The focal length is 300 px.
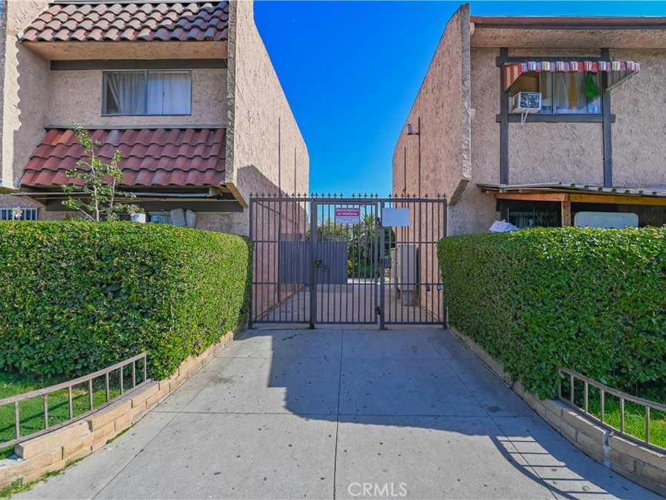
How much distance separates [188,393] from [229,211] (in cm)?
379

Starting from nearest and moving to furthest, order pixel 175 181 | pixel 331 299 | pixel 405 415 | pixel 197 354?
1. pixel 405 415
2. pixel 197 354
3. pixel 175 181
4. pixel 331 299

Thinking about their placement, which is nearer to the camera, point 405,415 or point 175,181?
point 405,415

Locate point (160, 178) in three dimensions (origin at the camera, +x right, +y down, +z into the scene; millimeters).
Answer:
(-3306, -1385, 6002)

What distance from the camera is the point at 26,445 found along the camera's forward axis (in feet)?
8.91

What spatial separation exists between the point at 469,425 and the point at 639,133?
26.1 feet

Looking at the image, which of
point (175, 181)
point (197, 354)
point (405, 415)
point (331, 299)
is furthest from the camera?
point (331, 299)

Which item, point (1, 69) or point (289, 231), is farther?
point (289, 231)

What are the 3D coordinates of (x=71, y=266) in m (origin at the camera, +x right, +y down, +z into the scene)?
(-3.33, 0.21, 4.02)

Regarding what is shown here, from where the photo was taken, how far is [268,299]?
25.5ft

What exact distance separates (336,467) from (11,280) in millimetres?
4626

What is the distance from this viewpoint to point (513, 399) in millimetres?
3901

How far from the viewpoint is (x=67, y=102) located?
6.95 meters

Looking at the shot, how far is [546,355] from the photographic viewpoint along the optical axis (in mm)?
3511

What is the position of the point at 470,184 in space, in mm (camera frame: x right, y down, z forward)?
(3135, -1481, 6786)

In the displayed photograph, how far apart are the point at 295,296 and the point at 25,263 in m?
7.76

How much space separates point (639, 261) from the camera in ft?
10.8

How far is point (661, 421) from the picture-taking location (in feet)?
10.0

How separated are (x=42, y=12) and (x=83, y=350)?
298 inches

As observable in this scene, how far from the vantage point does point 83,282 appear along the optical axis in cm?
401

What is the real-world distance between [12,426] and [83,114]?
6479 millimetres

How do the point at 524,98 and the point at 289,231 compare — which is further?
the point at 289,231

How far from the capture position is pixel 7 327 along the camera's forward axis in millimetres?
4085
